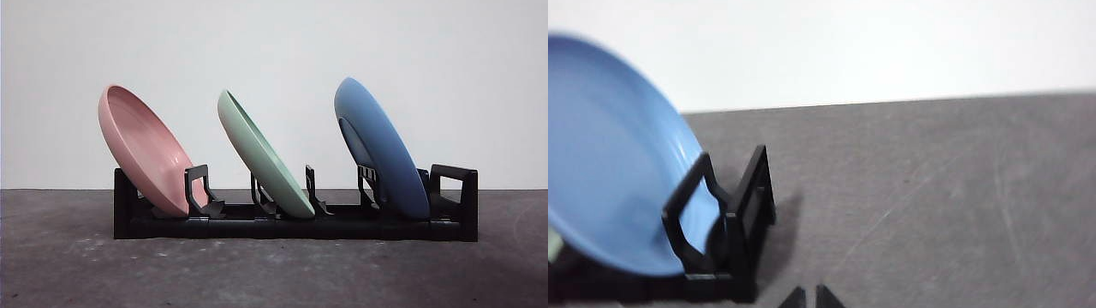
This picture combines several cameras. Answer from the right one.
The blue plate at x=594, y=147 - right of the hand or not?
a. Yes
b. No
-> b
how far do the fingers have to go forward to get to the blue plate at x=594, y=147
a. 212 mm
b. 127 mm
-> a
